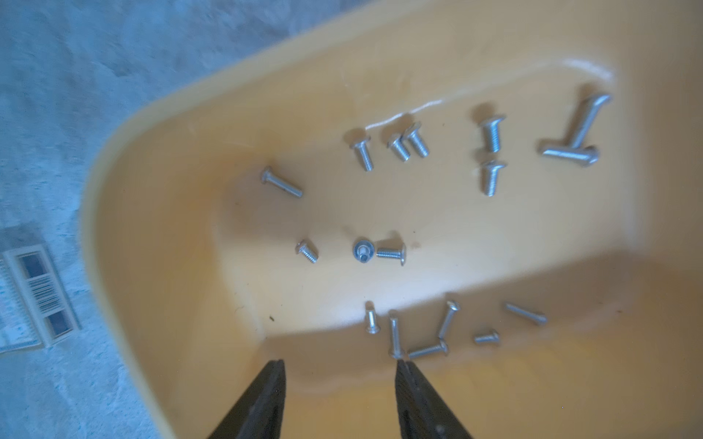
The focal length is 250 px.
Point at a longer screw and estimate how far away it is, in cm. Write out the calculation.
Location: (452, 307)
Endpoints: (444, 337), (454, 301)
Apparent size = √((454 − 444)² + (337 − 301)²) = 37 px
True size ≈ 2.2 cm
Distance = focal length × true size / apparent size = 250 × 2.2 / 37 = 14.9 cm
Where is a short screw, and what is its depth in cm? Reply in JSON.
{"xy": [491, 165], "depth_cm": 12.3}
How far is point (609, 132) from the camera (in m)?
0.12
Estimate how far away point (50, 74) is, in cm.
13.6
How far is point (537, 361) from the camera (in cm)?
13.3
